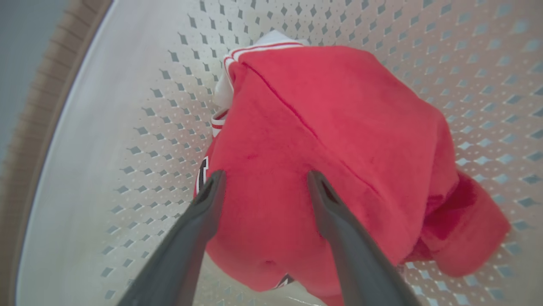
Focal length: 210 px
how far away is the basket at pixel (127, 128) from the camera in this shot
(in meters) 0.118 m.
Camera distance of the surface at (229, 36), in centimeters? 16.3 cm.
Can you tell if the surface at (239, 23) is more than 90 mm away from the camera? Yes.
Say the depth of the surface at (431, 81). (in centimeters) 15.4 cm.
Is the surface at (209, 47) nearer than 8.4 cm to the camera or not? No.
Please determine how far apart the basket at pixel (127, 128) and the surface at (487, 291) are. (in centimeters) 21.1 cm.
